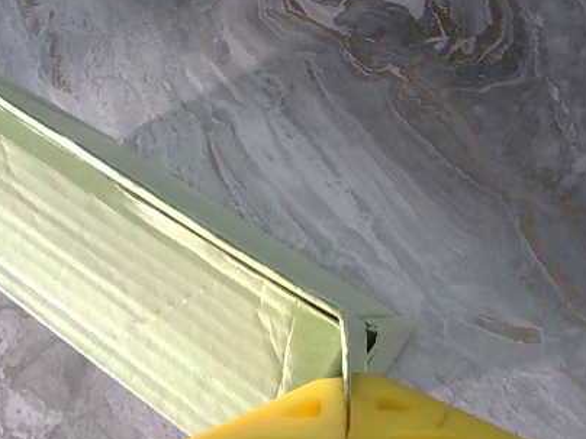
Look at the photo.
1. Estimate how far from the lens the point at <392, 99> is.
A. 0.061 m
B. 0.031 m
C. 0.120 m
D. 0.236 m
D.
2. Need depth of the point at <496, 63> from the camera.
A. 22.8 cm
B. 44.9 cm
A.
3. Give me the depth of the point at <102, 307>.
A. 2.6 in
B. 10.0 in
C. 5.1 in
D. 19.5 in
C.
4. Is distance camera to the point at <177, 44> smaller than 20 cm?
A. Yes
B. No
B.
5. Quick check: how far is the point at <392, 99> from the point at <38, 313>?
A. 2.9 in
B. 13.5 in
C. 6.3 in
C.
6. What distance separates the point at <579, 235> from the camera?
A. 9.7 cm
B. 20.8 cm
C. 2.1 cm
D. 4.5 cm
B.
